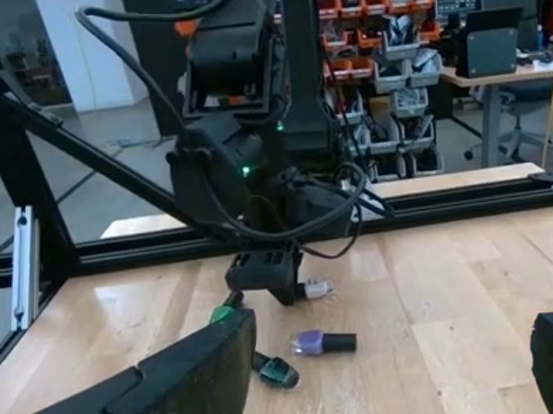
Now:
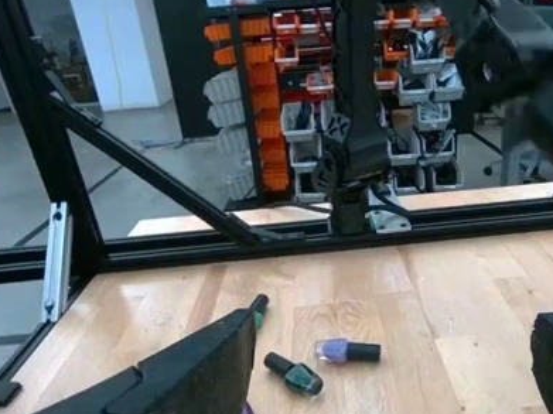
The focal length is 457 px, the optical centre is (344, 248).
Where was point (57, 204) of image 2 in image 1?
[21, 208]
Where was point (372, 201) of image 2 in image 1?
[348, 190]
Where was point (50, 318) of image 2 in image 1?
[20, 326]
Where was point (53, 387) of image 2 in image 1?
[24, 397]
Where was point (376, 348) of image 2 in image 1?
[353, 337]
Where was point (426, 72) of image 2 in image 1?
[401, 58]
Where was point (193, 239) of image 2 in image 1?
[165, 238]
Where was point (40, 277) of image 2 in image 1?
[9, 284]
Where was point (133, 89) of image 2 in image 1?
[106, 88]
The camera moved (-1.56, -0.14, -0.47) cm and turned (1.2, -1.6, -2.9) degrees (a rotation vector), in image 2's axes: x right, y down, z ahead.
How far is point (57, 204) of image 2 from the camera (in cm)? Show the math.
In image 1: (21, 208)
Lens distortion: small
With the camera's turn undone = (21, 208) rotated by (-1.2, 1.6, 2.9) degrees = (42, 203)
Shift in x = 42 - 57 = -15 px
Pixels from centre = 42 - 344 = -302 px
Depth = (focal length * move right - pixels from centre * move ahead) / shift = (457 * (-1.56) - (-302) * (-0.47)) / (-15) = (-712.92 - 141.94) / (-15) = -854.86 / (-15) = 57.0 cm
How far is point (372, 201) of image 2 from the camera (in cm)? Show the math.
In image 1: (348, 190)
Lens distortion: small
With the camera's turn undone = (348, 190) rotated by (-1.2, 1.6, 2.9) degrees = (363, 200)
Shift in x = 363 - 372 = -9 px, too small to triangulate
Depth: about 67.6 cm
